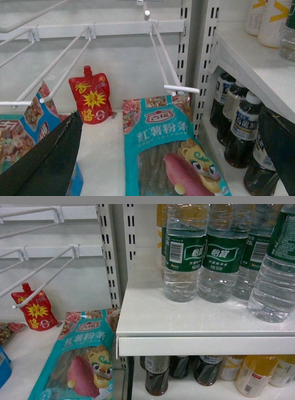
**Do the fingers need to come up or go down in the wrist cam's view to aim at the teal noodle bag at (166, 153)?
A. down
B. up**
A. down

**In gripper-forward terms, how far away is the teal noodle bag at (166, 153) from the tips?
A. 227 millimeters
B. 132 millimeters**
A. 227 millimeters

